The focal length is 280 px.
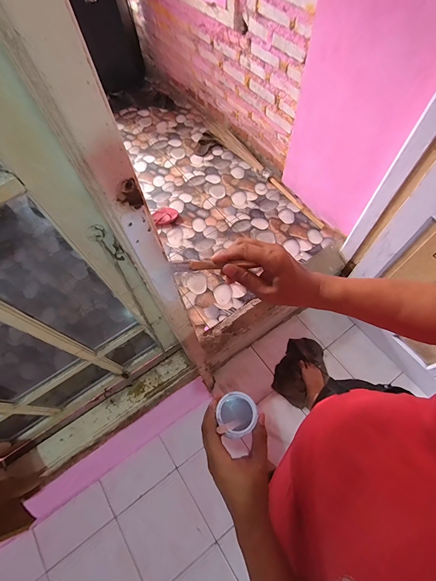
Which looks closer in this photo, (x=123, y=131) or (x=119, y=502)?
(x=119, y=502)

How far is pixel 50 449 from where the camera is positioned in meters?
0.825

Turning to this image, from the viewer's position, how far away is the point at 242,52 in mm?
1262

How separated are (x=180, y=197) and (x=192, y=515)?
1.453 m

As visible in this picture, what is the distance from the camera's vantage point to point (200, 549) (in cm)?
110.0

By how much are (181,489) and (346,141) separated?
1556 mm

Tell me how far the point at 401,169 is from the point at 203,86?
4.269ft

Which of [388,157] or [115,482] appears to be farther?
[115,482]

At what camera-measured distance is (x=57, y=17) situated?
159 millimetres

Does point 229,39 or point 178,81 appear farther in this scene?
point 178,81

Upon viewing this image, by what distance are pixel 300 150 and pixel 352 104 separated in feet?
1.073

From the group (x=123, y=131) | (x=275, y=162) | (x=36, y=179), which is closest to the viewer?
(x=36, y=179)

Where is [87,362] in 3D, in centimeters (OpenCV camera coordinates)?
(-32.0, 17.6, 68.6)

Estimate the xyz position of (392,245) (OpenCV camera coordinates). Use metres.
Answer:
(0.627, -0.161, 1.009)

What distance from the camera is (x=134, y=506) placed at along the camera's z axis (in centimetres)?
119.0

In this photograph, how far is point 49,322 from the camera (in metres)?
1.227

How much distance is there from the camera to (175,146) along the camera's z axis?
167.7 centimetres

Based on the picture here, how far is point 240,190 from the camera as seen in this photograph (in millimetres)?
1478

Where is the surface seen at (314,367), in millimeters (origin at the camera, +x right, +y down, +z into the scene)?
(469, 373, 1360)

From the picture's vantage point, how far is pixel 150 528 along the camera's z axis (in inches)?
45.17

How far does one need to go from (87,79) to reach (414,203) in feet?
3.078

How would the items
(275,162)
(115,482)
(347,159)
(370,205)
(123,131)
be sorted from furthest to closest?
(123,131) > (275,162) > (115,482) > (347,159) > (370,205)

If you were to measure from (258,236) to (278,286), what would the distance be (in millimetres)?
1001
